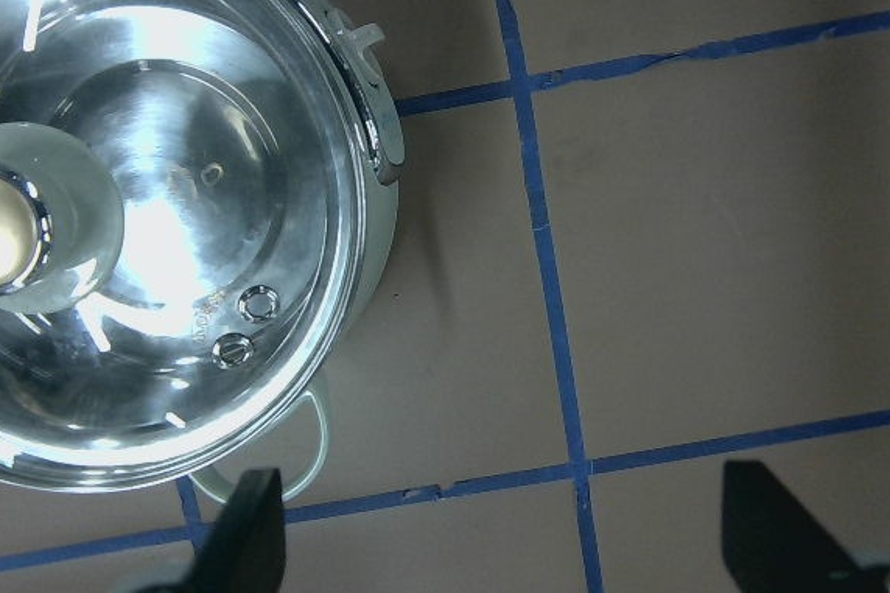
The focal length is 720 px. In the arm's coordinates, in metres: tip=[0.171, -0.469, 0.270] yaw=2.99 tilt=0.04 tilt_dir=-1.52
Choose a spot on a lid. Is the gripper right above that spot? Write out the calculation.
Lid: pixel (100, 25)
Where the gripper would land: (468, 282)
Error right in the image ~ -0.171 m
Error up in the image ~ 0.137 m
Image right, in the arm's axes = (cos(yaw), sin(yaw)) = (cos(2.99), sin(2.99)) = (-0.989, 0.151)
Image up, in the arm's axes = (-sin(yaw), cos(yaw)) = (-0.151, -0.989)
Move = error right * image right + error up * image up = -0.171 * (-0.989, 0.151) + 0.137 * (-0.151, -0.989) = (0.148, -0.161) m
New position = tip + move = (0.171, -0.469) + (0.148, -0.161) = (0.319, -0.630) m
Distance to move = sqrt(0.148**2 + (-0.161)**2) = 0.219 m
Lined up (within 0.02 m)? 0.219 >= 0.02, so no
